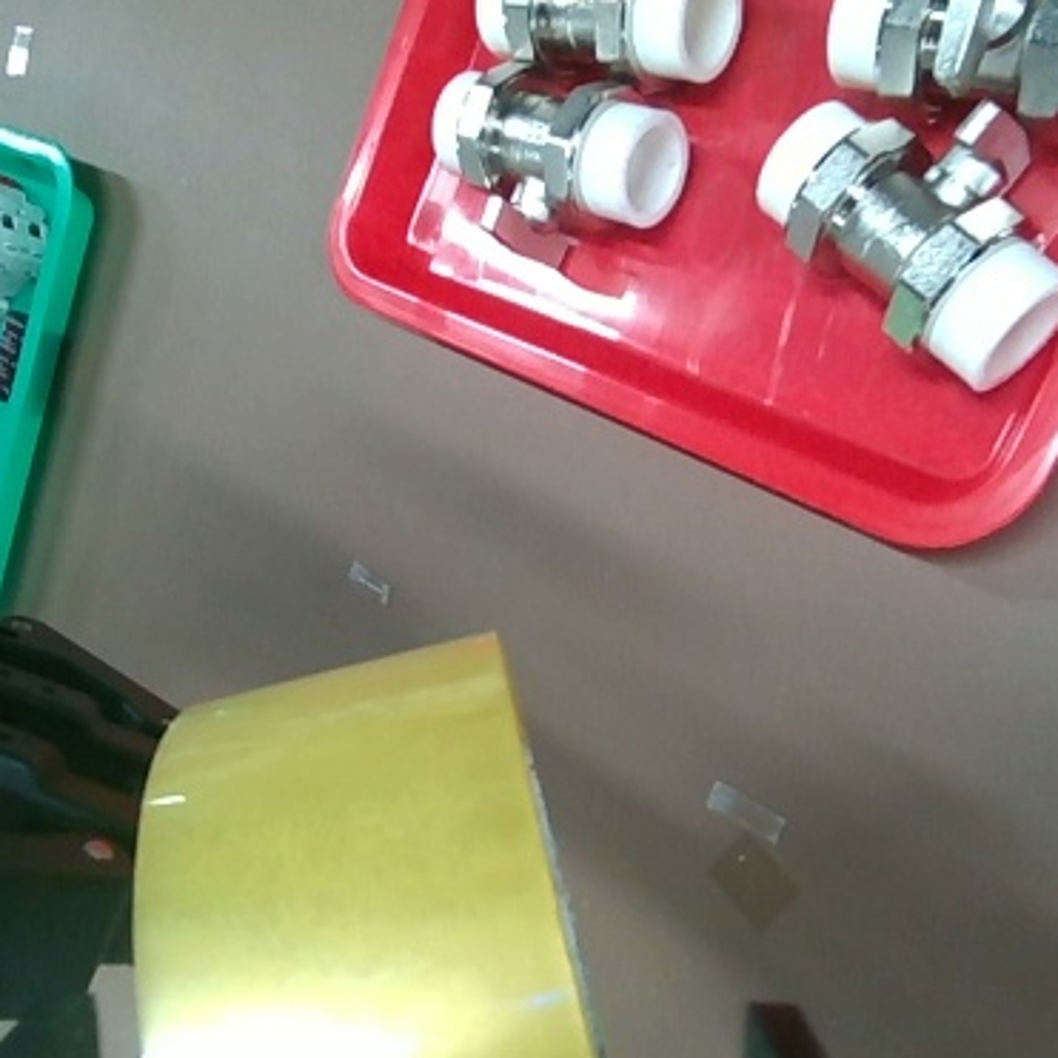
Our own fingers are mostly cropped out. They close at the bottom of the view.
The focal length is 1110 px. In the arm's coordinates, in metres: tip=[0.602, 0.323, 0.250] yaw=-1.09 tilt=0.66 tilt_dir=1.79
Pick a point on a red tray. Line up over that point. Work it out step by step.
Red tray: at (685, 329)
Spot straight below the gripper: (433, 1027)
Gap right in the picture ≈ -0.082 m (measured in the arm's xy plane; from this camera angle, the point appears right of the landing spot)
Gap up in the picture ≈ 0.183 m
Picture right, in the arm's axes = (cos(yaw), sin(yaw)) = (cos(-1.09), sin(-1.09)) = (0.462, -0.887)
Picture up, in the arm's axes = (-sin(yaw), cos(yaw)) = (0.887, 0.462)
Move = gap right · picture right + gap up · picture up = -0.082 · (0.462, -0.887) + 0.183 · (0.887, 0.462) = (0.124, 0.157) m
Target = tip + move = (0.602, 0.323) + (0.124, 0.157) = (0.726, 0.480) m
Length of the move = √(0.124² + 0.157²) = 0.200 m
Lined up before the move (within 0.02 m)? 0.200 ≥ 0.02, so no
